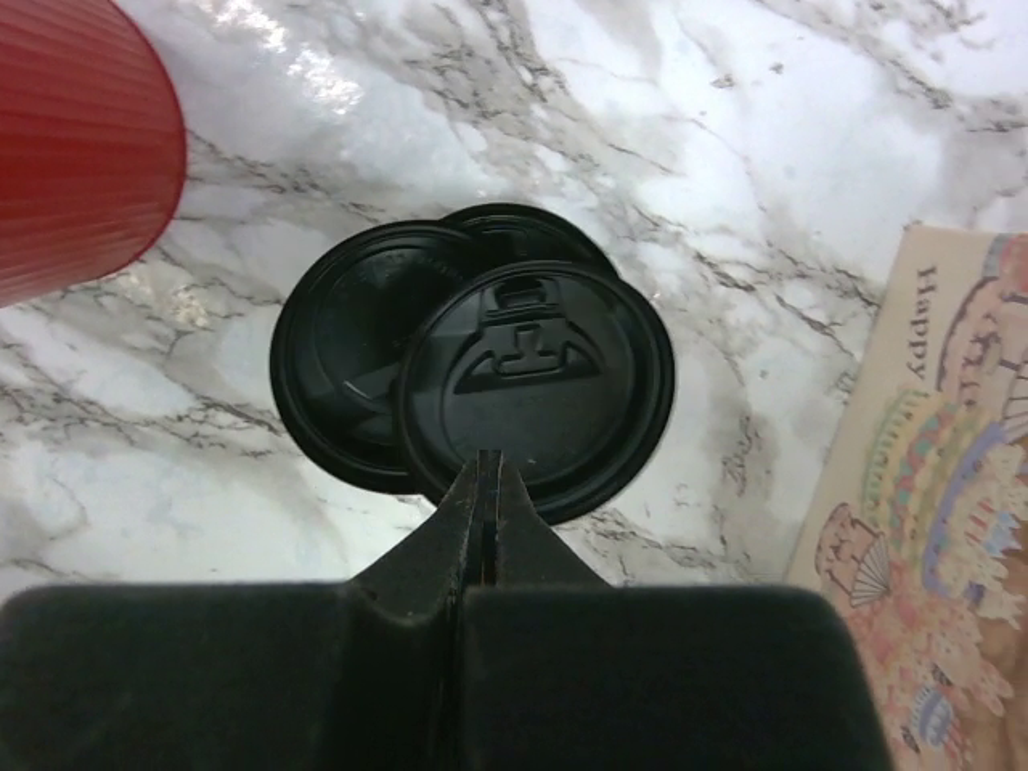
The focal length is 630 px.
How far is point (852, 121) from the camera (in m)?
0.244
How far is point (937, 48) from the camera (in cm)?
23.9
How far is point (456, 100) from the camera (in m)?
0.225
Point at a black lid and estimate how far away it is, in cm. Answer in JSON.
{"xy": [543, 365], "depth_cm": 20.7}
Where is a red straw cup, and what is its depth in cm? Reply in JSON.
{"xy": [90, 116], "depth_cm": 16.0}
